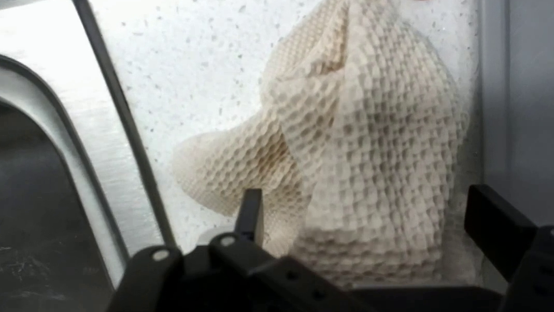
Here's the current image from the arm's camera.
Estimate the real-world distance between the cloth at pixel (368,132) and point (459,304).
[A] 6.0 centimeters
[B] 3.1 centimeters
[A] 6.0 centimeters

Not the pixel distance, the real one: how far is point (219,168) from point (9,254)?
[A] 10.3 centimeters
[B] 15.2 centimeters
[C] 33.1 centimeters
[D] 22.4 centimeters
[C] 33.1 centimeters

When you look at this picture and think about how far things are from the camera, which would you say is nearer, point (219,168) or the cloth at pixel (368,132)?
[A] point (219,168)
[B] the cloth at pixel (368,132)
[B] the cloth at pixel (368,132)

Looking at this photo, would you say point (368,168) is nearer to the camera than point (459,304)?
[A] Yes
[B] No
[B] No

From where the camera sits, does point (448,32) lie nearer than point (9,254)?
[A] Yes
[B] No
[A] Yes

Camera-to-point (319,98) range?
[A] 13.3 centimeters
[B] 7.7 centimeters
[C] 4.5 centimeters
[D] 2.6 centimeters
[A] 13.3 centimeters

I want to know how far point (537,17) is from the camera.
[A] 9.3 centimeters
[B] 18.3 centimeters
[B] 18.3 centimeters

